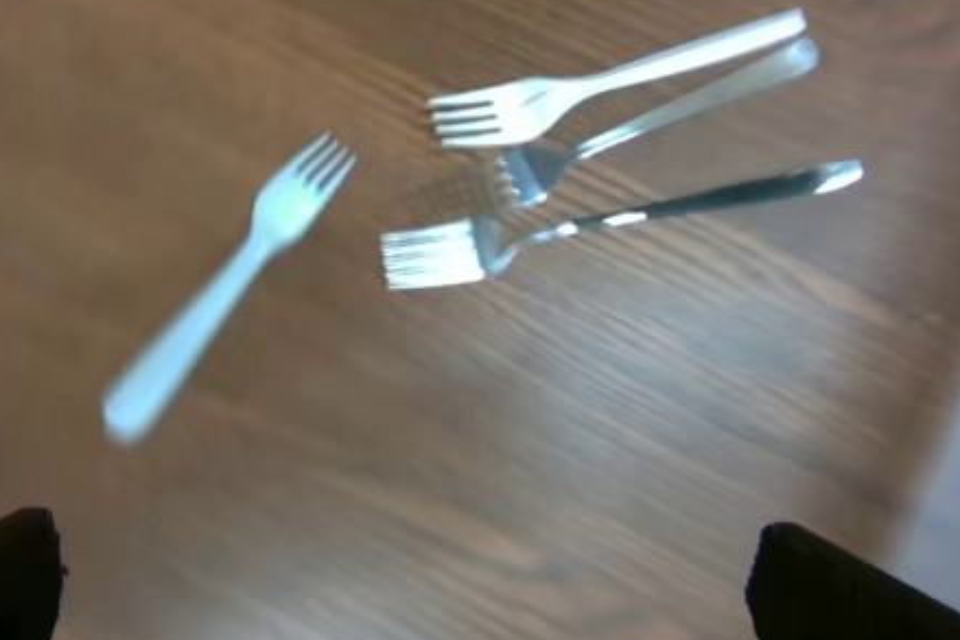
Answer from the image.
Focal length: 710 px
Prompt: A tray lid slides in from the camera's right side. Which is hidden last: the metal handle @ column 788, row 64 or the white fork @ column 298, row 193? Format: JSON
Response: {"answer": "the white fork"}

Prompt: Suppose a tracker confused the two and placed the white fork @ column 298, row 193 at the metal handle @ column 788, row 64's location. In the image, is its error toward the right or left? Format: JSON
Response: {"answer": "right"}

Prompt: If you convert top-origin pixel y to y-up coordinates using y' = height - y, which has the larger y', the metal fork @ column 453, row 252 or the metal handle @ column 788, row 64? Format: JSON
Response: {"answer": "the metal handle"}

